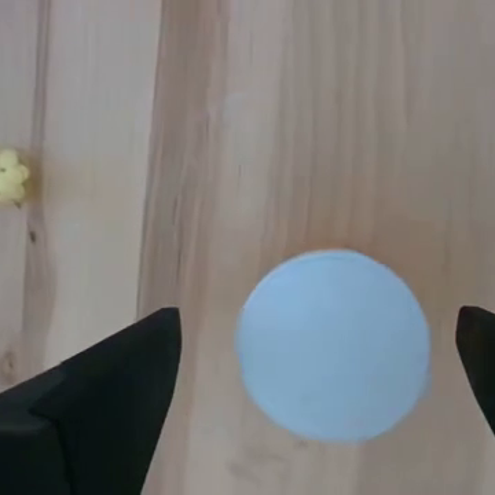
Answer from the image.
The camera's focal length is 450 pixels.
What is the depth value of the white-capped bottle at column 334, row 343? Approx. 10.1 cm
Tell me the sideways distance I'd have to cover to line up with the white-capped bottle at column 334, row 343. Right: 0.2 cm
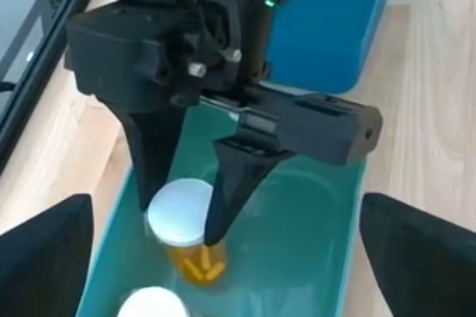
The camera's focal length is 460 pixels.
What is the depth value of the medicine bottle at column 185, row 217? Approx. 26.7 cm
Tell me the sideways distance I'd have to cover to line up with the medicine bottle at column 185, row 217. Left: 1.2 cm
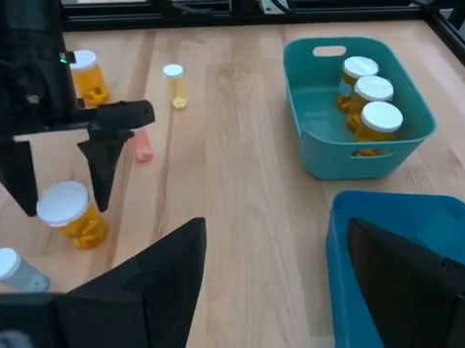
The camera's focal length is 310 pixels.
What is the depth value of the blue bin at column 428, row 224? Approx. 31.5 cm
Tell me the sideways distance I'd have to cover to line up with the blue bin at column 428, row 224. Right: 17.4 cm
